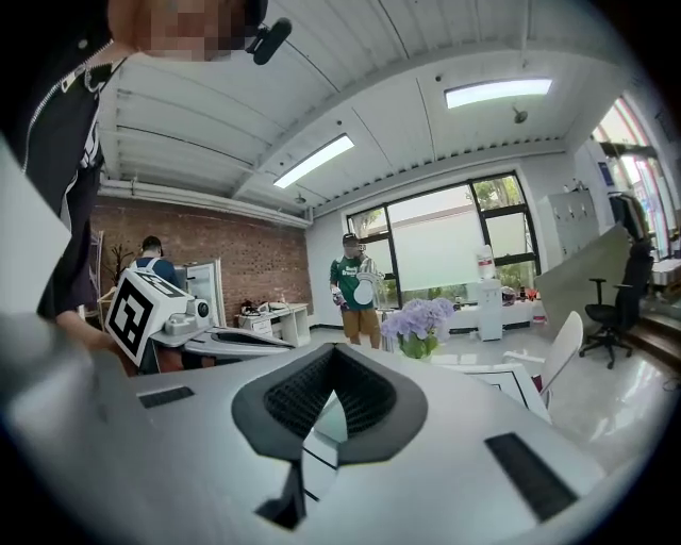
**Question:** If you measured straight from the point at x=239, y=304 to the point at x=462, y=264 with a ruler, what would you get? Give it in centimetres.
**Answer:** Best guess: 377.9 cm.

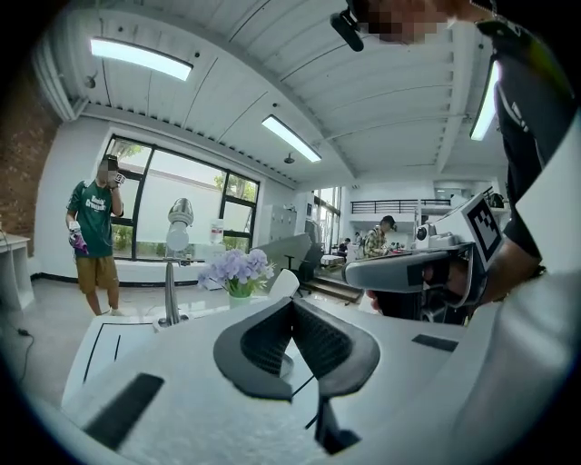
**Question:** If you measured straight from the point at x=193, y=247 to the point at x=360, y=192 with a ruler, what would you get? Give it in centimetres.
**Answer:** Best guess: 628.9 cm.

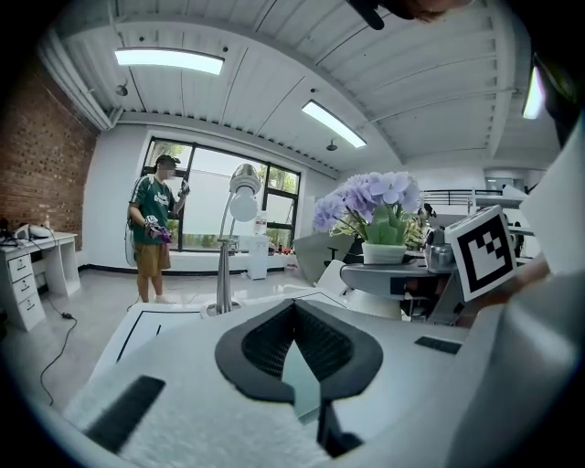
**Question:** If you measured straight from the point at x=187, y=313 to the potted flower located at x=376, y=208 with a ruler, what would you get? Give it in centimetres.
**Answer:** Best guess: 53.2 cm.

